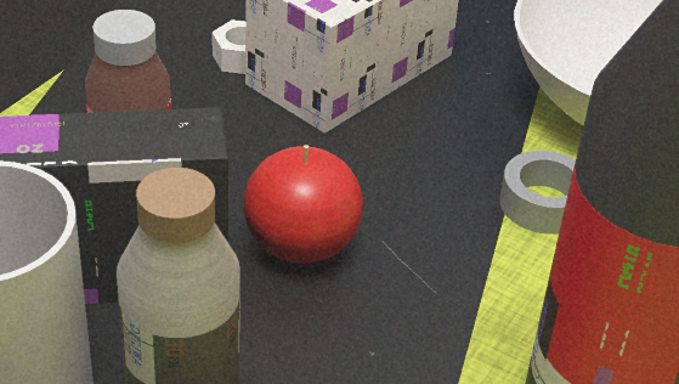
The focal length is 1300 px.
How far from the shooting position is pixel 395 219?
0.703m

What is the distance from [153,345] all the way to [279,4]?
0.883 feet

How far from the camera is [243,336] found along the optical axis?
24.87 inches

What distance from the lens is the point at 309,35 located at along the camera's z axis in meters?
0.725

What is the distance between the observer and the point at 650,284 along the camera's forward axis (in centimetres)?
48.8

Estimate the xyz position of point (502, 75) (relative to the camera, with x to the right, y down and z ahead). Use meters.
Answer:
(0.102, -0.073, 0.812)

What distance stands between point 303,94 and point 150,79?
0.130m

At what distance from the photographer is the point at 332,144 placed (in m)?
0.750

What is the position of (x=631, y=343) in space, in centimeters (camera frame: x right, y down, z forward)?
(11.5, 6.0, 51.0)

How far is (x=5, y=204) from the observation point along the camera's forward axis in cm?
56.5

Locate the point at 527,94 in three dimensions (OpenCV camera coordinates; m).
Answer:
(0.116, -0.060, 0.798)

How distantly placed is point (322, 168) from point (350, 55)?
0.113 meters

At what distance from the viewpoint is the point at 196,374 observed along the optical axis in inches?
21.05

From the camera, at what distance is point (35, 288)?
20.14 inches

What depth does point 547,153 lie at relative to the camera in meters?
0.724
